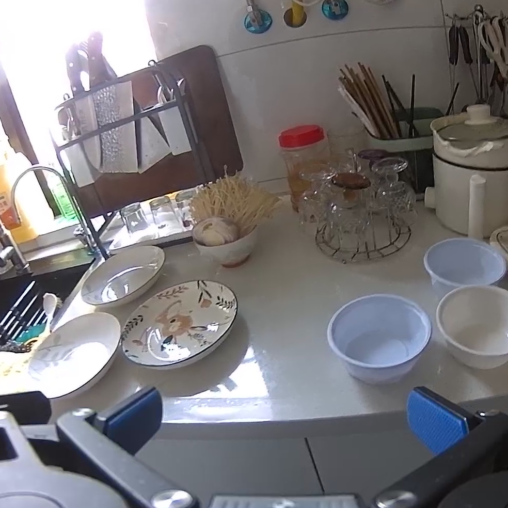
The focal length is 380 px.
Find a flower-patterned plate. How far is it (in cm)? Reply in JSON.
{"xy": [180, 323], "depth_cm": 57.0}
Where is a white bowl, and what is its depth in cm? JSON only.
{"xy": [485, 327], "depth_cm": 43.4}
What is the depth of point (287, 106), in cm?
74.2
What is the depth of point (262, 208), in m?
0.640
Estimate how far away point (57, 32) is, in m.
0.699
